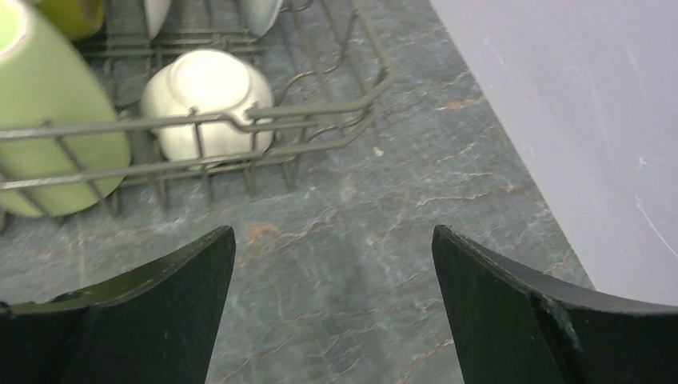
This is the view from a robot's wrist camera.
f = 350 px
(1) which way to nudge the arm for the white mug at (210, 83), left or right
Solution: Left
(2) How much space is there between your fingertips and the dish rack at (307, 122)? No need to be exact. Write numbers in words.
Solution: Seventy-two millimetres
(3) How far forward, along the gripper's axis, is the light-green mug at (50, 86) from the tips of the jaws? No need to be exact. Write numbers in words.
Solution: Fifty-five millimetres
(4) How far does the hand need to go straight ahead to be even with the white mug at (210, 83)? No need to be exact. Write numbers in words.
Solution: One hundred twenty-two millimetres
